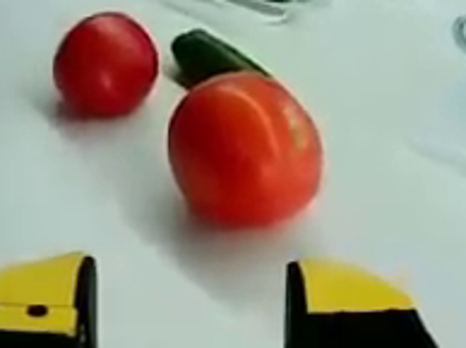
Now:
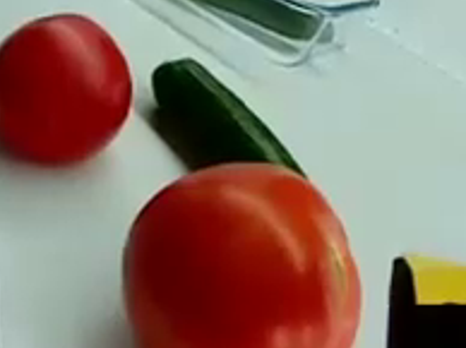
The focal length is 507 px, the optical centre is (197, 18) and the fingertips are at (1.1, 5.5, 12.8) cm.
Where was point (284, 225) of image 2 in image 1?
[260, 108]
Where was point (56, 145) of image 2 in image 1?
[112, 102]
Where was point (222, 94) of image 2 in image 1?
[224, 49]
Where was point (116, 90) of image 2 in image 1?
[147, 58]
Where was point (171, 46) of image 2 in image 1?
[183, 23]
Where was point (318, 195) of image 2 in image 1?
[282, 88]
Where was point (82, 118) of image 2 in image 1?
[127, 81]
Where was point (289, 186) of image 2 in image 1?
[262, 83]
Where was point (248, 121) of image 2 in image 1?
[244, 62]
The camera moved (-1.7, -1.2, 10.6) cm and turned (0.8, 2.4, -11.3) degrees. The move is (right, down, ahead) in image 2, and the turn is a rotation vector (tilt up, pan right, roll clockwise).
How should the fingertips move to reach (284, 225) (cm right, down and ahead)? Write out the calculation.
Same point in image 1: (260, 108)
Lens distortion: too large to triangulate
Depth: about 12.5 cm
Right of the camera: about 2.3 cm
Down from the camera: about 5.5 cm
From the fingertips = (right, down, depth) - fingertips = (2.3, 5.5, 12.5) - (1.1, 5.5, 12.8) = (1.2, 0.0, -0.3) cm
Between the fingers? yes
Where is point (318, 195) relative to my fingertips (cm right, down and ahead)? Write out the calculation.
Same point in image 1: (282, 88)
Lens distortion: too large to triangulate
Depth: about 14.3 cm
Right of the camera: about 3.6 cm
Down from the camera: about 5.3 cm
From the fingertips = (right, down, depth) - fingertips = (3.6, 5.3, 14.3) - (1.1, 5.5, 12.8) = (2.5, -0.2, 1.5) cm
Between the fingers? no
